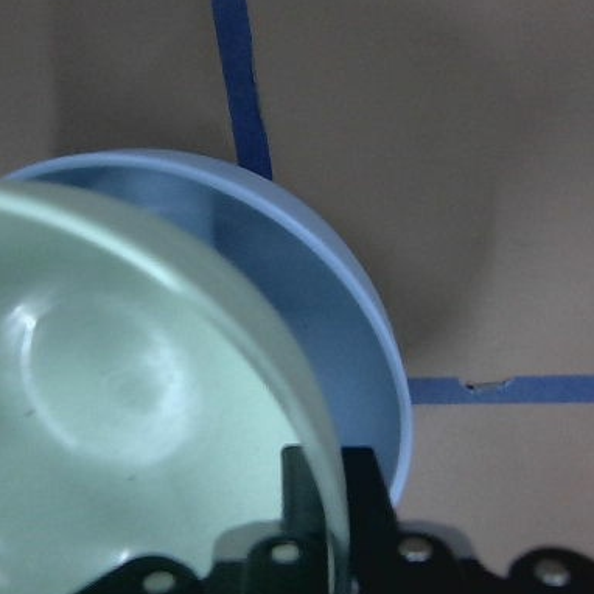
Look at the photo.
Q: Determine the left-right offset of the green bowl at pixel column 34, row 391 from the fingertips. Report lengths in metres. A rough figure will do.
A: 0.08 metres left
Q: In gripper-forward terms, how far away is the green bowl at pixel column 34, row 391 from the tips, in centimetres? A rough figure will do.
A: 4 centimetres
